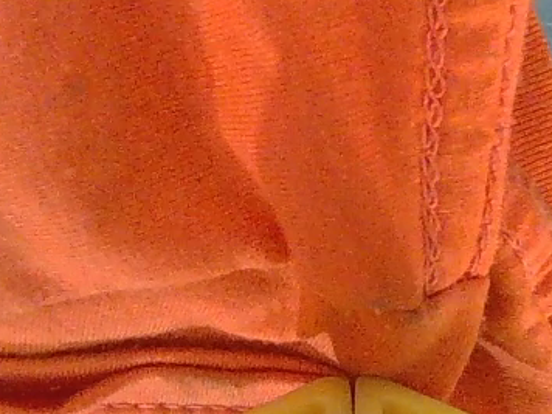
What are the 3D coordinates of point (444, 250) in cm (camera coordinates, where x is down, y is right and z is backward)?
(0.5, 1.9, -6.9)

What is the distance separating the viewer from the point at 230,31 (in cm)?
6.8

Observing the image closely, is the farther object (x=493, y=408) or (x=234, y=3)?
(x=493, y=408)

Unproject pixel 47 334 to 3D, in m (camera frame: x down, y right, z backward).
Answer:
(0.017, -0.031, -0.088)

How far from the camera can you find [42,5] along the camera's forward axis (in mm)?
67

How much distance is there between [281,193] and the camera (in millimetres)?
73

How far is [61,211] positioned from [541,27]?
74 millimetres

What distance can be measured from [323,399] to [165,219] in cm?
3.2

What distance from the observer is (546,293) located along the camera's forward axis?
8.0 cm

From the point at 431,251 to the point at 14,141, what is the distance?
4.8 cm

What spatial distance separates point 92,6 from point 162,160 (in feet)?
0.060

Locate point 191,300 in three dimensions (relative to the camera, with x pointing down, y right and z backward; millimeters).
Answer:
(12, -11, -84)

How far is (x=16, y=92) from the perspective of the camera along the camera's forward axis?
0.069 meters

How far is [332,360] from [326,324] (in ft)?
0.035

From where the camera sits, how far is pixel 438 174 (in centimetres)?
6.5

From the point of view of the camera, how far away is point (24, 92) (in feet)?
0.227

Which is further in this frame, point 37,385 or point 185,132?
point 37,385

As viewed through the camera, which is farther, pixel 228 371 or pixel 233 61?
pixel 228 371

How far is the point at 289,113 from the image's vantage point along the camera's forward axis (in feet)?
0.224

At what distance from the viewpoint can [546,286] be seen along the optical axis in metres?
0.080
